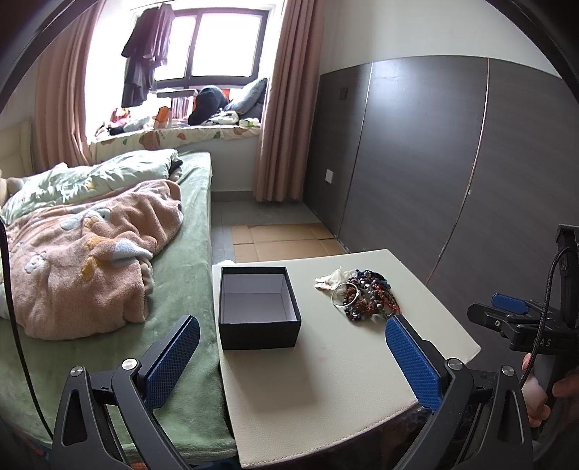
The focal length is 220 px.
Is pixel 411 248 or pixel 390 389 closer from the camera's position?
pixel 390 389

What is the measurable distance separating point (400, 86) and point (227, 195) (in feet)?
4.976

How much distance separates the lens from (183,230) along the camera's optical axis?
0.520 m

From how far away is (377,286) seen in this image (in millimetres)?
389

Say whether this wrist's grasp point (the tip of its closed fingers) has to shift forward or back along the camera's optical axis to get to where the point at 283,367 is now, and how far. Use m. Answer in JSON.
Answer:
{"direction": "forward", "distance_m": 0.134}

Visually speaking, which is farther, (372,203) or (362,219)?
(362,219)

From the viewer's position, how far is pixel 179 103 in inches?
68.93

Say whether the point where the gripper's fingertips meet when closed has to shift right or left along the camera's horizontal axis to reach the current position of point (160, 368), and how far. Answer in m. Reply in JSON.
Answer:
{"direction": "left", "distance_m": 0.050}

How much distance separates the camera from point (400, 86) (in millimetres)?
739

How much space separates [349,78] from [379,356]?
1513 millimetres

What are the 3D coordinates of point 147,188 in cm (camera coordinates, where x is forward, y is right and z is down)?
(57.3, -45.1, -19.9)

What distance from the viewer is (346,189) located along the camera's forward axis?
1.316 m

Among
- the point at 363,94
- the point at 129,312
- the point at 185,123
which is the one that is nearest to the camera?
the point at 129,312

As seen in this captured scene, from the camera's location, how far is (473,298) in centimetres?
57.3

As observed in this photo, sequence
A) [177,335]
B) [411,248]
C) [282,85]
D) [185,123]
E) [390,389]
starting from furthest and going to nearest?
[185,123] > [282,85] > [411,248] > [390,389] > [177,335]

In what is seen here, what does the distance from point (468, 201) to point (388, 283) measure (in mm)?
490

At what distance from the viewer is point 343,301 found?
0.387 metres

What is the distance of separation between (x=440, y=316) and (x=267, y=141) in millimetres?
1558

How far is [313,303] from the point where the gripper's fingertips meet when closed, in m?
0.253

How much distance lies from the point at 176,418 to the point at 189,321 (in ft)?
0.638

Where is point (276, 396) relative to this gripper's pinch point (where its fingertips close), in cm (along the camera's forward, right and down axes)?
(9.7, -1.7, 14.0)

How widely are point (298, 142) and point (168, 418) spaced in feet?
5.880

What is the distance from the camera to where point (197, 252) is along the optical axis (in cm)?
45.5

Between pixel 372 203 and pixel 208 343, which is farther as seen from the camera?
pixel 372 203

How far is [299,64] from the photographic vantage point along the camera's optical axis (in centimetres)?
121.0

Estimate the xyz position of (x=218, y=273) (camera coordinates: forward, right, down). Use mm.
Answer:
(406, -138, 41)

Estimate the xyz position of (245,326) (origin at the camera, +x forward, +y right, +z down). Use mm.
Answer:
(249, -54, 89)
